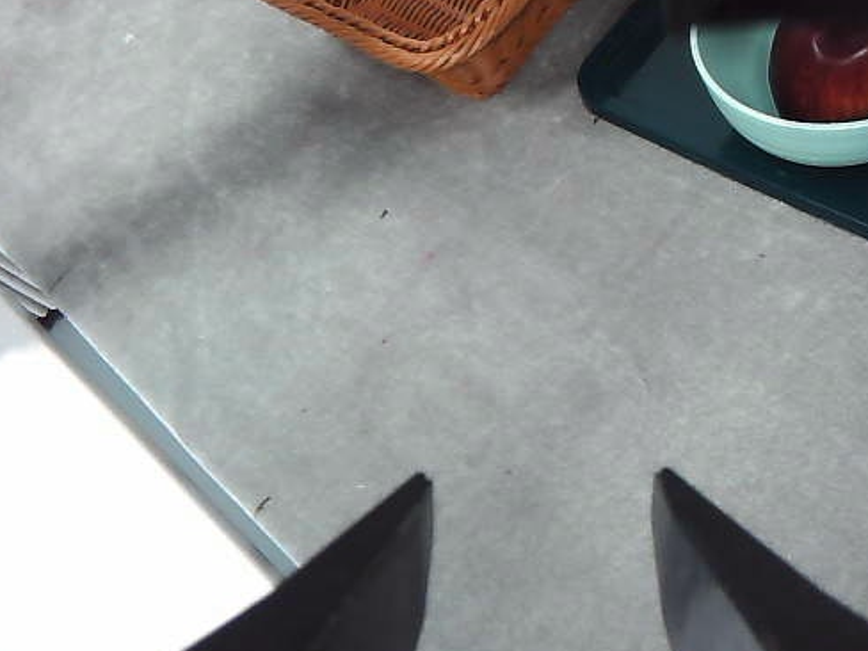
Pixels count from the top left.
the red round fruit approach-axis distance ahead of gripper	9 in
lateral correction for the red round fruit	5 in right
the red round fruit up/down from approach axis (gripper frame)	2 in up
